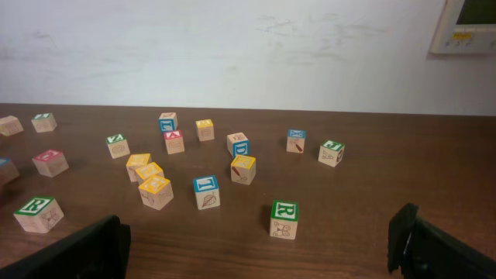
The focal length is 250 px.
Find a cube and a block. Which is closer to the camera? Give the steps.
Cube: pixel (205, 184), depth ≈ 33.4 cm
Block: pixel (39, 215), depth ≈ 29.4 cm
Depths: 29.4 < 33.4
Closer: block
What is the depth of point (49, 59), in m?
0.624
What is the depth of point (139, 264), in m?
0.268
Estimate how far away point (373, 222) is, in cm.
31.8
